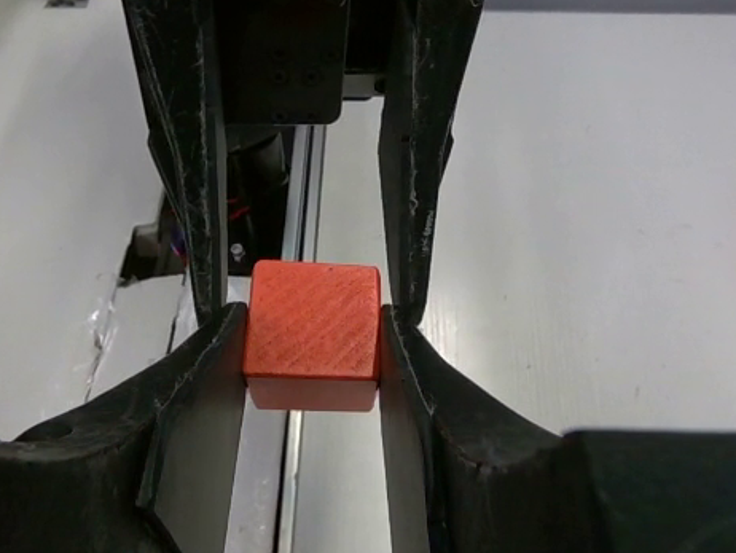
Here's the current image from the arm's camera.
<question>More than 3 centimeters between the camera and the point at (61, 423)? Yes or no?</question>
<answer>yes</answer>
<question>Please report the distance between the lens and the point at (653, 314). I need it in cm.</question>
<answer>49.2 centimeters</answer>
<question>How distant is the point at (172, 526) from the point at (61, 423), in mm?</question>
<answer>20 millimeters</answer>
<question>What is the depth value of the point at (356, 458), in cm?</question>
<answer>43.5 centimeters</answer>
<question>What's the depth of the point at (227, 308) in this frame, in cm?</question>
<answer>13.7 centimeters</answer>
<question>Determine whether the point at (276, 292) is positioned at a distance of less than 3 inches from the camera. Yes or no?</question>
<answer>no</answer>
